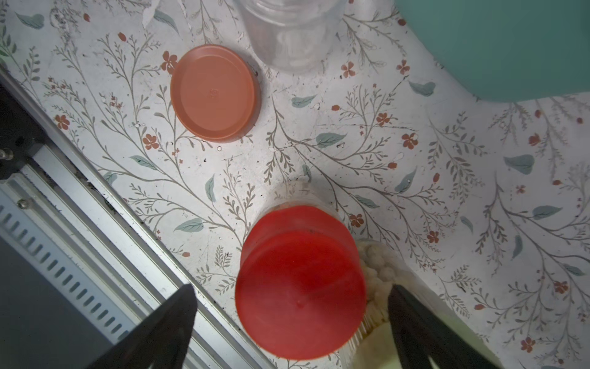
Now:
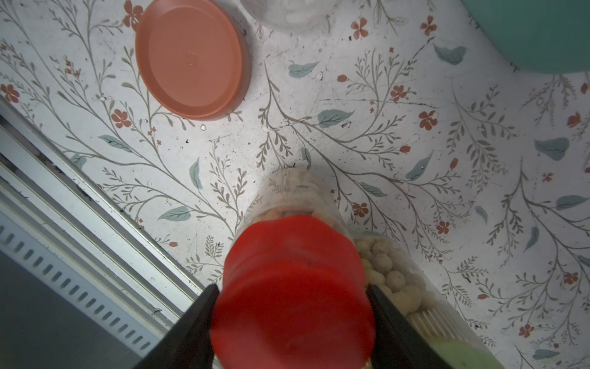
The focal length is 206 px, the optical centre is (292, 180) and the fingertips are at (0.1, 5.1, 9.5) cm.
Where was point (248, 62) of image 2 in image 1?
[259, 96]
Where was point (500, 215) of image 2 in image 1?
[484, 224]
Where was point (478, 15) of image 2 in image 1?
[441, 59]
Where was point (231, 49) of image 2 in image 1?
[246, 86]
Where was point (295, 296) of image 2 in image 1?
[302, 255]
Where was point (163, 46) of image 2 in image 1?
[192, 84]
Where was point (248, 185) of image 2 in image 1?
[256, 198]
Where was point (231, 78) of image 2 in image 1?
[245, 108]
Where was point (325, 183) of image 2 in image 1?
[324, 195]
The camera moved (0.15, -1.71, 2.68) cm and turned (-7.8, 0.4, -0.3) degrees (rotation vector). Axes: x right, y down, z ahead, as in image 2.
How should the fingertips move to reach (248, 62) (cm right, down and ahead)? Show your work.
Same point in image 1: (259, 96)
Lens distortion: small
Corrected for the turn = (259, 96) rotated by (7.8, -0.4, 0.3) degrees = (256, 61)
Disparity in x = 256 - 248 = 8 px, too small to triangulate
Depth by eye: about 16.6 cm
Right of the camera: about -3.5 cm
Down from the camera: about -8.9 cm
From the fingertips = (right, down, depth) - fingertips = (-3.5, -8.9, 16.6) - (0.1, 5.1, 9.5) = (-3.6, -14.0, 7.1) cm
Between the fingers? no
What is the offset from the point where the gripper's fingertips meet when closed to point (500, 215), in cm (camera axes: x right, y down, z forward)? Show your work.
Same point in image 1: (484, 224)
Lens distortion: small
Corrected for the turn = (484, 224) rotated by (7.8, -0.4, 0.3) degrees = (477, 196)
Disparity in x = 477 - 500 = -23 px
Pixels from centre = 477 - 292 = 185 px
Depth = (focal length * move right - pixels from centre * move ahead) / disparity = (206 * 0.15 - 185 * 2.68) / (-23) = (30.9 - 495.8) / (-23) = -464.9 / (-23) = 20.2 cm
Right of the camera: about 20.4 cm
Down from the camera: about 3.2 cm
From the fingertips = (right, down, depth) - fingertips = (20.4, 3.2, 20.2) - (0.1, 5.1, 9.5) = (20.3, -1.9, 10.7) cm
Between the fingers? no
